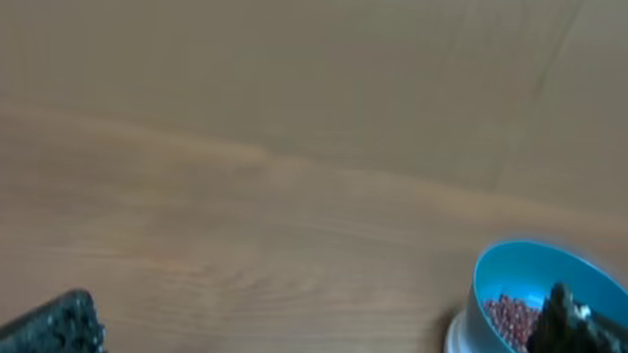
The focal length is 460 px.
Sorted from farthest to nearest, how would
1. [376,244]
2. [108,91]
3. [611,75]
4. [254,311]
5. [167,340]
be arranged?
1. [108,91]
2. [611,75]
3. [376,244]
4. [254,311]
5. [167,340]

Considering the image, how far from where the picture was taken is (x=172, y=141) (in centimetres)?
67.2

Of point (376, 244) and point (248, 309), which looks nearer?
point (248, 309)

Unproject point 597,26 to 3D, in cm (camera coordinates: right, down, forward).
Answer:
(37.5, -19.8, 58.5)

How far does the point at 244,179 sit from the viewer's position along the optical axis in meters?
0.627

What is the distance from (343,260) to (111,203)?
0.928ft

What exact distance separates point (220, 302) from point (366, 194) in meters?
0.263

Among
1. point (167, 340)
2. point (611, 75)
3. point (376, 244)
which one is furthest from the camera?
point (611, 75)

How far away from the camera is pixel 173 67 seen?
2.165ft

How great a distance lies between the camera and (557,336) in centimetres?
9.3

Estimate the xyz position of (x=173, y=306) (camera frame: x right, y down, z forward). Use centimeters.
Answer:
(-13.6, 12.6, 45.6)

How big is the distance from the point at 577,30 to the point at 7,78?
0.818m

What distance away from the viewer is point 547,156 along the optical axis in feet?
2.313

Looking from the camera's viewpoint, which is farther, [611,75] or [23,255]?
[611,75]

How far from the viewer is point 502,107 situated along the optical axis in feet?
2.173

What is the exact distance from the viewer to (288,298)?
1.597 feet

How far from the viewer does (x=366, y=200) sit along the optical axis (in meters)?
0.634

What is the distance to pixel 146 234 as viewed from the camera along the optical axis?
0.524m

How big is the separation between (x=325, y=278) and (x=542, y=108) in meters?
0.410

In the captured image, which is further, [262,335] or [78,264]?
[78,264]

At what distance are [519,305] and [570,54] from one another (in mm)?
361

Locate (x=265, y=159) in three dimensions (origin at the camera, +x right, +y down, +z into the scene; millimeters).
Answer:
(-70, -25, 671)

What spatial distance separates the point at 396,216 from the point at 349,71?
0.696 feet
